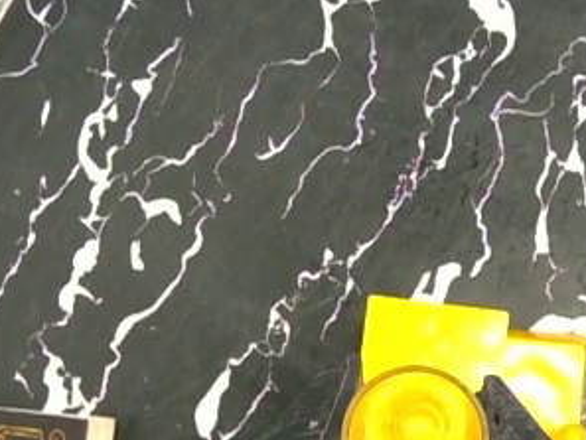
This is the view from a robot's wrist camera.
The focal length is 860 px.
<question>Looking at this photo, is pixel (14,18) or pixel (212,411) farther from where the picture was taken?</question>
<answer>pixel (14,18)</answer>
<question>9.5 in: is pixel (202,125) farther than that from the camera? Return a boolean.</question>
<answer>True</answer>
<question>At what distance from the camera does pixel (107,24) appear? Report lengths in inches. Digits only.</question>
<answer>14.3</answer>
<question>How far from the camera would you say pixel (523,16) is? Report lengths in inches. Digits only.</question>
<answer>13.2</answer>
